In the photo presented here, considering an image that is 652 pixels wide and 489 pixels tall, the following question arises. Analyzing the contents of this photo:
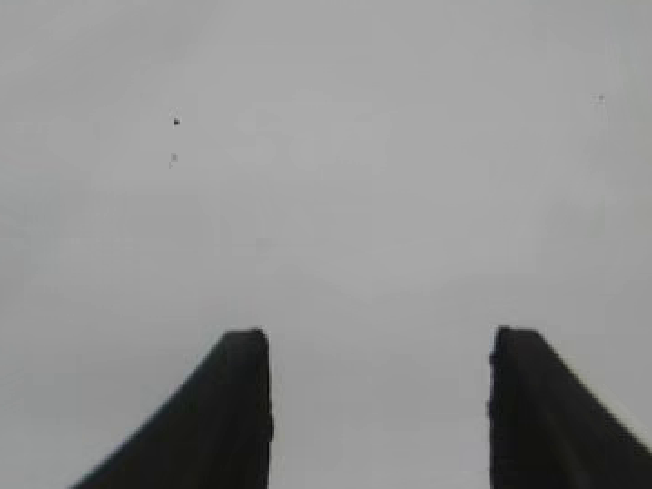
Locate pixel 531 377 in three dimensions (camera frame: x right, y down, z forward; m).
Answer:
(0.023, 0.015, 0.105)

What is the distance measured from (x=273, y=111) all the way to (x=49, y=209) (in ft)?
0.33

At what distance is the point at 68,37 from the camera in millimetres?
432

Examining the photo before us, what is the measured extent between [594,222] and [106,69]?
223mm

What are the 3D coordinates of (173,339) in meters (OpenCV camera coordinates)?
(-0.056, 0.035, 0.357)

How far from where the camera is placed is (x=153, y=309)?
1.192 feet

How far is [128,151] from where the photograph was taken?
40.0cm

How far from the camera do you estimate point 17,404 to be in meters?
0.34

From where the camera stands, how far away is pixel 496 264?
1.221ft

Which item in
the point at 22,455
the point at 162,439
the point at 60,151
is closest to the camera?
the point at 162,439

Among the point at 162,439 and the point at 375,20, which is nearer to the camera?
the point at 162,439

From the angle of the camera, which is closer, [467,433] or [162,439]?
[162,439]

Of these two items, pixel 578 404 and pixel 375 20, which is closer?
pixel 578 404

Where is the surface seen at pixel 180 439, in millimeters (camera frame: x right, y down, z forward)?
(-14, 19, 94)

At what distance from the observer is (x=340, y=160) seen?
0.40 metres

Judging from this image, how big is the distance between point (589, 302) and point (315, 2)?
0.631ft

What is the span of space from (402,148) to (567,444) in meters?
0.32

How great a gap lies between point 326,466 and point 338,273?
7.5cm

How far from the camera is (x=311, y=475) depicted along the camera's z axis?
1.087 ft

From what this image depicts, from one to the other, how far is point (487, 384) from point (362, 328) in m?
0.05

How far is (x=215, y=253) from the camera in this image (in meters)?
0.38

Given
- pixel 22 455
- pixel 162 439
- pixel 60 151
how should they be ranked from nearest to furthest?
1. pixel 162 439
2. pixel 22 455
3. pixel 60 151

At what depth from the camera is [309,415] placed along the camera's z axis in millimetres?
342
